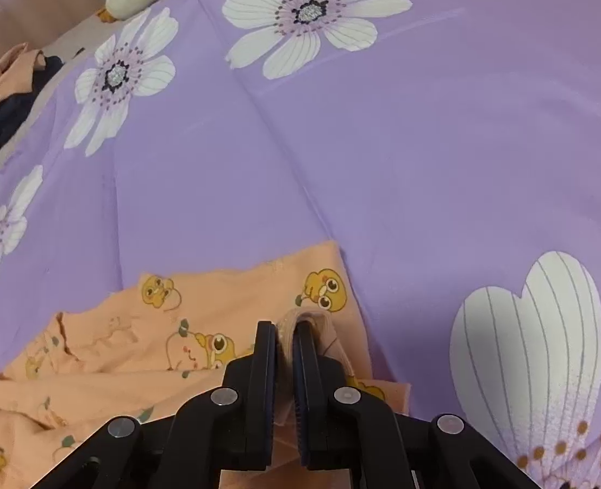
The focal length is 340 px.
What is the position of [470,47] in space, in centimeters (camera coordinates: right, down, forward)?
(15.0, -17.0, 22.8)

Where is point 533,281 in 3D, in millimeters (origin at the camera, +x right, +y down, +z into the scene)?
(114, 18, 135)

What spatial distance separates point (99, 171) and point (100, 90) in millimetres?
181

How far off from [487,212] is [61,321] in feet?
1.05

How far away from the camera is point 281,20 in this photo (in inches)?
13.85

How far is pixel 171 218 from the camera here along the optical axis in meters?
0.24

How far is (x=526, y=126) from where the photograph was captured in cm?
17.5

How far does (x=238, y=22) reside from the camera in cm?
36.4

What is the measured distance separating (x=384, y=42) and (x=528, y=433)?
1.039ft

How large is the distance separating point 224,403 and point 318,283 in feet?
0.29

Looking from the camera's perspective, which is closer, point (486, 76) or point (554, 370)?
point (554, 370)

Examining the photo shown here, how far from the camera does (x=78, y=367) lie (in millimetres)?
197

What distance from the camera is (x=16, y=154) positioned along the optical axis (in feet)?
1.60

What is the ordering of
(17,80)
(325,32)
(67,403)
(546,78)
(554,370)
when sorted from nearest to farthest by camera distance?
(554,370)
(67,403)
(546,78)
(325,32)
(17,80)

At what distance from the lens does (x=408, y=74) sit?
23.4cm

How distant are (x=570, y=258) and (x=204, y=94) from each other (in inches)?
13.78

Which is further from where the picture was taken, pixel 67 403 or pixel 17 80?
pixel 17 80

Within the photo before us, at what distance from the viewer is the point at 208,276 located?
0.623 feet

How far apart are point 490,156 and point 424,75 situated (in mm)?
98

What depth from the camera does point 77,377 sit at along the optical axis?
0.17m

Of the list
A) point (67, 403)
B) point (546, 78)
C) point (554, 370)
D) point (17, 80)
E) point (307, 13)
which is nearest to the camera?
point (554, 370)

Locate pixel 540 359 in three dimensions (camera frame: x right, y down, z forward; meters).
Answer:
(0.109, 0.051, 0.117)

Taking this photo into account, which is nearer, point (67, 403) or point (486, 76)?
point (67, 403)
